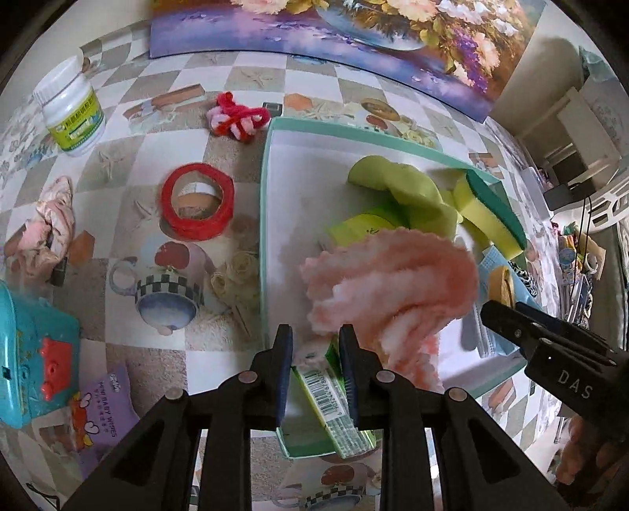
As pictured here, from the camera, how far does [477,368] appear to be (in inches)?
7.31

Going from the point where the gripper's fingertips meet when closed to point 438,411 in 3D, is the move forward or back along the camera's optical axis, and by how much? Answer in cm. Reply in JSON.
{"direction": "back", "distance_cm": 6.9}

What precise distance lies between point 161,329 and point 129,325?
0.026 m

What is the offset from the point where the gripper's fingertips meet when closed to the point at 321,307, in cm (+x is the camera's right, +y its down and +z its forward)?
(0.5, -1.4, 0.1)

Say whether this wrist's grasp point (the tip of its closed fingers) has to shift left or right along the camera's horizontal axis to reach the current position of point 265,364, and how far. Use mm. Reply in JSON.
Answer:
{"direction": "left", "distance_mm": 18}

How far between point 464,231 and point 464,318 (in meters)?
0.093

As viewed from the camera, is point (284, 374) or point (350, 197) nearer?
point (284, 374)

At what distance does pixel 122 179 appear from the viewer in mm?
145

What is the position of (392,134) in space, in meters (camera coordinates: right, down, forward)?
(0.088, -0.152, 0.229)

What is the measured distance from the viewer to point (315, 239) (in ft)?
0.562

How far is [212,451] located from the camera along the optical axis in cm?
4.4

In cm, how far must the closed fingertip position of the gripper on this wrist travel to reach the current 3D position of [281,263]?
5.4

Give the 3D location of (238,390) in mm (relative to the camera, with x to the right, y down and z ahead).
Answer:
(-24, 39, 69)

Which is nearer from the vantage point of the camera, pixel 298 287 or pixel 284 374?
pixel 284 374

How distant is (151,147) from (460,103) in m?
0.473

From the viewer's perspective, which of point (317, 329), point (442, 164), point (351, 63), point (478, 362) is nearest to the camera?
point (317, 329)

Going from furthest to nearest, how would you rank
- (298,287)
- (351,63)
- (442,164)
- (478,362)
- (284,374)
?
(351,63)
(442,164)
(478,362)
(298,287)
(284,374)

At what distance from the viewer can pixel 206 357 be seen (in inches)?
5.39

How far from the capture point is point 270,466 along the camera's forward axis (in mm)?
126

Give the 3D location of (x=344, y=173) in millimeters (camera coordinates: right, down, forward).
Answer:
(26, -82, 192)

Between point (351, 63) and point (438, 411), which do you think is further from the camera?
point (351, 63)

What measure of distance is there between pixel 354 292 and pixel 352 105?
223 mm

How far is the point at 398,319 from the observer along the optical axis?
13.5cm

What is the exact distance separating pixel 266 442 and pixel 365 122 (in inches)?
11.97

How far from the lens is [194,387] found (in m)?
0.129

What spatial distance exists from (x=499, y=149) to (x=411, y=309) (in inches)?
16.82

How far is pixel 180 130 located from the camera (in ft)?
0.550
